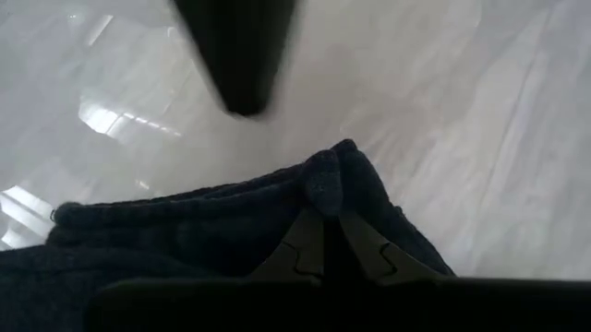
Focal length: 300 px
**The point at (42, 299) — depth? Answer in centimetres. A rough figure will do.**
14 cm

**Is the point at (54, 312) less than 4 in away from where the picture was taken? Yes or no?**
no

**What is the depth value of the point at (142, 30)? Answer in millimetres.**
198 mm

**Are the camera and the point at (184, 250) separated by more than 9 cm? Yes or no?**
yes

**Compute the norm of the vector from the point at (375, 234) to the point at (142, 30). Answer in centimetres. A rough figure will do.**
20 cm

